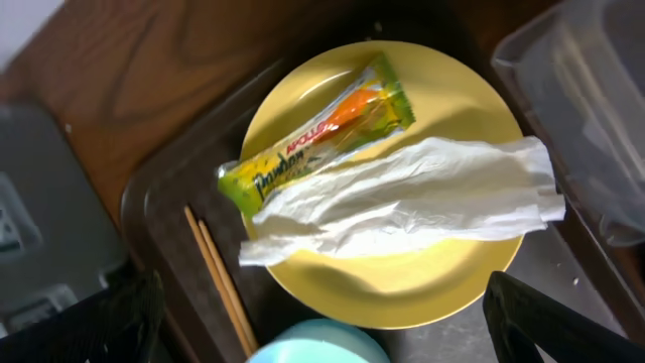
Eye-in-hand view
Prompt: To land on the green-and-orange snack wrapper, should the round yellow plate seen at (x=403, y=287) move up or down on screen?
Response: up

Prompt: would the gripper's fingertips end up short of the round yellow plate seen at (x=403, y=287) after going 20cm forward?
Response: nope

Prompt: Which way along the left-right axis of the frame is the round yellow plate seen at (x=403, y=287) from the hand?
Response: right

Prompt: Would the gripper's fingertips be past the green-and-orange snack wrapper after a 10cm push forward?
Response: nope

